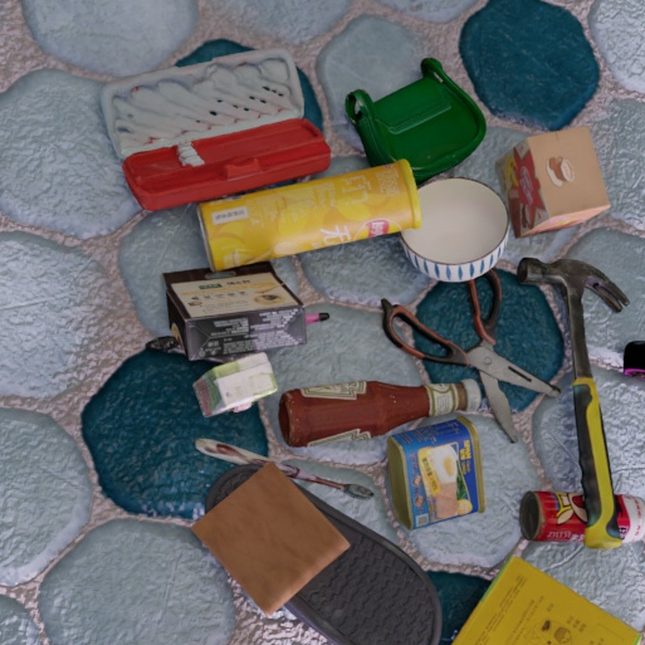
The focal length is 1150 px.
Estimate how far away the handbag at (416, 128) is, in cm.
122.8
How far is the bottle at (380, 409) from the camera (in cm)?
117.2
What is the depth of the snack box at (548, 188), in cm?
126.2
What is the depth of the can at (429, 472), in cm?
117.3
